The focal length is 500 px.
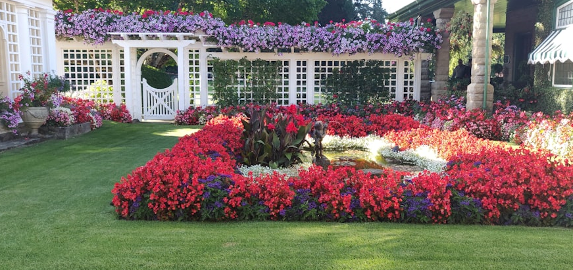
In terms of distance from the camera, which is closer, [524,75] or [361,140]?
[361,140]

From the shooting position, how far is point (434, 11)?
1568 centimetres

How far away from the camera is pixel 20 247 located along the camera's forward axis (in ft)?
13.3

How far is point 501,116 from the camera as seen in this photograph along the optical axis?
11.1 metres

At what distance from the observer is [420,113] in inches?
533

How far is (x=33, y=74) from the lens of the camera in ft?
35.9

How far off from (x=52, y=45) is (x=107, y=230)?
8.51 meters

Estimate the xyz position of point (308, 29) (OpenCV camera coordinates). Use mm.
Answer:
(604, -2940, 13980)

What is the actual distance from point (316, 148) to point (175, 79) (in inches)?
348

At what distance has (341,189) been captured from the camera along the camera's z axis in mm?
5153

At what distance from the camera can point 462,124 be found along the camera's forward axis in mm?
10999

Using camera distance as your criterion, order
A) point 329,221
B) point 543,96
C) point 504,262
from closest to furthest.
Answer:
point 504,262, point 329,221, point 543,96

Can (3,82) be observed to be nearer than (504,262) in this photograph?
No

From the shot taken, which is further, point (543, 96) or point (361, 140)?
point (543, 96)

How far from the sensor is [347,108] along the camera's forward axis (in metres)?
14.4

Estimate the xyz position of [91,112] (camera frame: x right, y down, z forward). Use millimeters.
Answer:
(-4796, -567, 12475)

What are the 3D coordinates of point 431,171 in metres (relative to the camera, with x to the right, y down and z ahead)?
(2.10, 0.53, 7.26)

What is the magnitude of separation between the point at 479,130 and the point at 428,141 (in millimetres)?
2337

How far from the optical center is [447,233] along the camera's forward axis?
14.5 ft

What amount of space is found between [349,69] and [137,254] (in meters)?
11.8

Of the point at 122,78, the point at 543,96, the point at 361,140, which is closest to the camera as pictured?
the point at 361,140

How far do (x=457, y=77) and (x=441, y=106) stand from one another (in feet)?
7.74

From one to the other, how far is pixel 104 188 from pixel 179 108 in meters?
8.68
